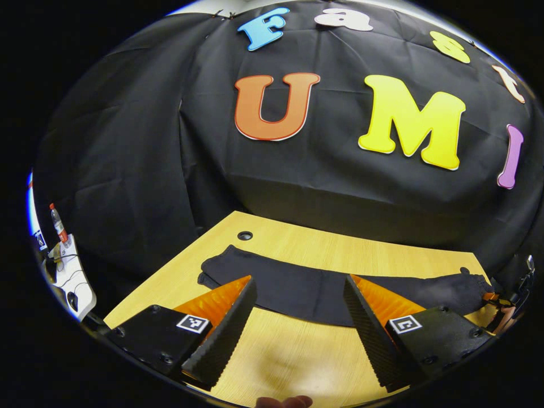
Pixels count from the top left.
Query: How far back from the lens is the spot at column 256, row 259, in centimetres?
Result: approximately 50.4cm
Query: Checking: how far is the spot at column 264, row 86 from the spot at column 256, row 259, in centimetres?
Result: approximately 65.9cm
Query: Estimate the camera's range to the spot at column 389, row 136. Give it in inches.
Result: approximately 16.9in
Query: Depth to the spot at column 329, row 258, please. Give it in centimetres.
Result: approximately 52.9cm
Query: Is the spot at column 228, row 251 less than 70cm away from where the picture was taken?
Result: yes
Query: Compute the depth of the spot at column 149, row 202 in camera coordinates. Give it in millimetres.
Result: approximately 689mm
